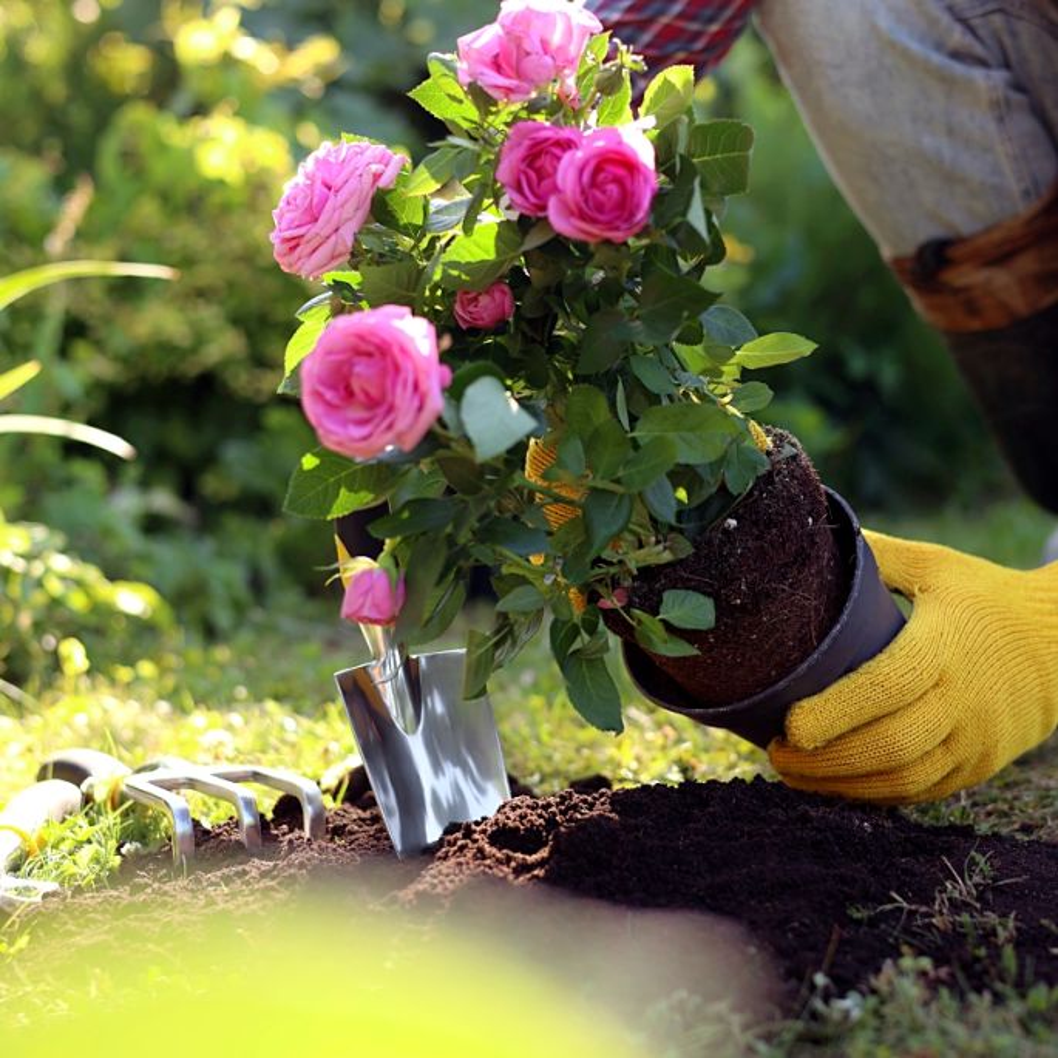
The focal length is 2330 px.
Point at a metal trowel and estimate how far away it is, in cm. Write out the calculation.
Location: (422, 740)
Opposite edges: (339, 539), (453, 820)
Size in pixels = √((453 - 339)² + (820 - 539)²) = 303 px
Physical size ≈ 16.7 cm
Distance = focal length × physical size / size in pixels = 2330 × 16.7 / 303 = 128.4 cm
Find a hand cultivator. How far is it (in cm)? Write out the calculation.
Location: (178, 780)
Opposite edges: (42, 771), (323, 811)
Size in pixels = √((323 - 42)² + (811 - 771)²) = 284 px
Physical size ≈ 15.5 cm
Distance = focal length × physical size / size in pixels = 2330 × 15.5 / 284 = 127.2 cm
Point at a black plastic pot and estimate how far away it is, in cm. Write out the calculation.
Location: (816, 671)
Opposite edges: (692, 717), (884, 587)
Size in pixels = √((884 - 692)² + (717 - 587)²) = 232 px
Physical size ≈ 12.4 cm
Distance = focal length × physical size / size in pixels = 2330 × 12.4 / 232 = 124.5 cm
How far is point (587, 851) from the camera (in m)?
1.14
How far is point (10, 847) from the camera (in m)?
1.23
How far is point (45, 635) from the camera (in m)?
1.79
